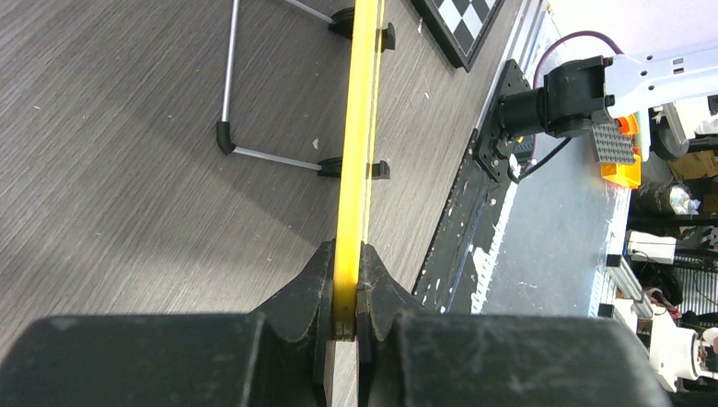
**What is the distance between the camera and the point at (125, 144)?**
10.6 inches.

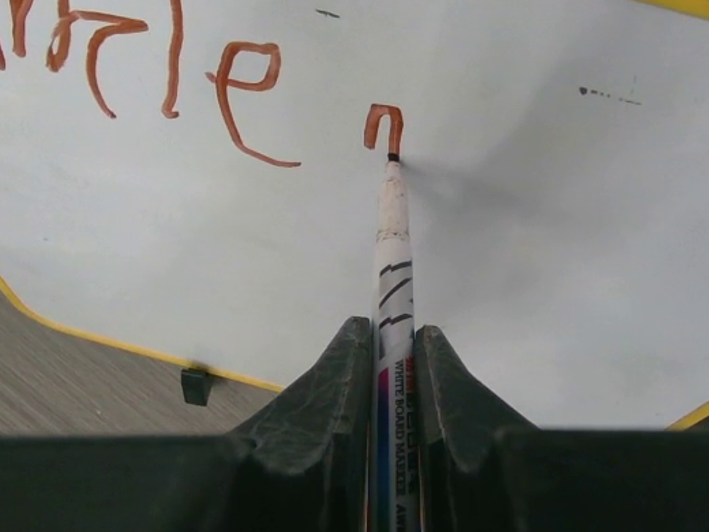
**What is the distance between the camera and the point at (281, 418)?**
3.4 inches.

